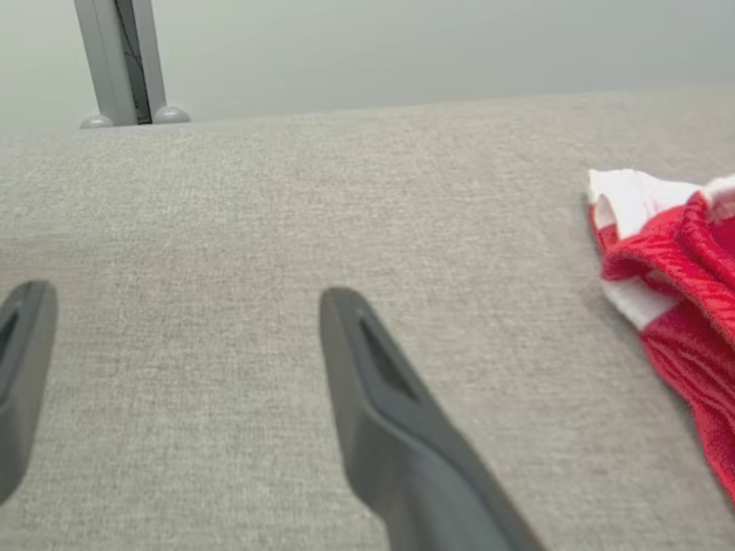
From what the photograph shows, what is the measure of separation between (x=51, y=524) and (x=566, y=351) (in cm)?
15.5

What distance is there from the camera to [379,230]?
0.27 m

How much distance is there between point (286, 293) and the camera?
0.23 meters

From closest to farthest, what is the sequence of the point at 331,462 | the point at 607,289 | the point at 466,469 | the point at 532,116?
the point at 466,469 < the point at 331,462 < the point at 607,289 < the point at 532,116

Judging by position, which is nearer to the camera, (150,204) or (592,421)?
(592,421)

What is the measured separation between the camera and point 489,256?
10.14 inches

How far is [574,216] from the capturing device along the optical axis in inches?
11.09

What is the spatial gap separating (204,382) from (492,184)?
159mm

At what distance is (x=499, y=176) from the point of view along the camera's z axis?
306mm

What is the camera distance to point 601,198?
268 mm

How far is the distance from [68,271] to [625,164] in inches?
9.33

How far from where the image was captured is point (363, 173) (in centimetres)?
30.8

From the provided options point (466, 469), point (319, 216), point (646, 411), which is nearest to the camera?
point (466, 469)

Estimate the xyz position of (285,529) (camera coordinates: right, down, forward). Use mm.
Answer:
(-20, 62, 164)

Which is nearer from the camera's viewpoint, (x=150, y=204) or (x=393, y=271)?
(x=393, y=271)

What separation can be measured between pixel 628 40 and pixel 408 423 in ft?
2.23

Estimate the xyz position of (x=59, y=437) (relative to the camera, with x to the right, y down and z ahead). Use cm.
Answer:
(-8.6, 4.7, 17.8)

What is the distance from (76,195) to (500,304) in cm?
18.7

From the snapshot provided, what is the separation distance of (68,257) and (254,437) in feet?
0.39

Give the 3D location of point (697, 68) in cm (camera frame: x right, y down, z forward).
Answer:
(29.7, -19.2, 70.4)

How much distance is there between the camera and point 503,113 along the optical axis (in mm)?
376

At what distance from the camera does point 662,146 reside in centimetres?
33.6

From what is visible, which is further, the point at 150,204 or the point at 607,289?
the point at 150,204
